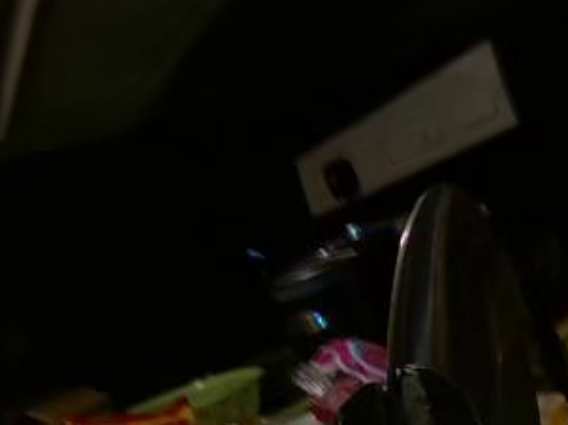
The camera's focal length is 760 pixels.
The spot at pixel (19, 79) or the spot at pixel (465, 81): which one is farther away from the camera?
A: the spot at pixel (19, 79) B: the spot at pixel (465, 81)
A
I want to know how far the spot at pixel (211, 17) is from the camera.
A: 1.436 metres B: 0.900 metres
B
Next: the spot at pixel (25, 27) or the spot at pixel (471, 279), which is closer to the camera?
A: the spot at pixel (25, 27) B: the spot at pixel (471, 279)
B
Roughly how far is the spot at pixel (448, 196) from the spot at pixel (465, 81) in the actual scene?
A: 0.303 metres B: 1.073 metres C: 0.570 metres
C
Say whether the spot at pixel (448, 196) is located less than 0.071 metres from the camera that shot this.
A: Yes B: No
B
Guess how far the spot at pixel (437, 283) is from the lens.
A: 0.031 metres B: 0.145 metres C: 0.052 metres D: 0.087 metres
B
how far is it the spot at pixel (19, 79) to the spot at pixel (437, 283)
A: 0.831 metres B: 1.253 metres
A
